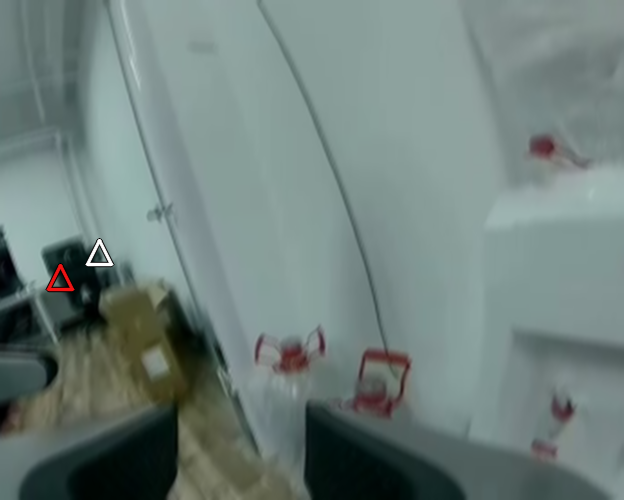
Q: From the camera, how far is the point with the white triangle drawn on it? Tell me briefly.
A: Roughly 122.7 in from the viewpoint.
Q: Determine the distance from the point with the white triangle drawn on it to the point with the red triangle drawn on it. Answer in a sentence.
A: It's about 36.1 in.
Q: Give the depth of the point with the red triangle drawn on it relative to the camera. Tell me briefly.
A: About 88.9 in.
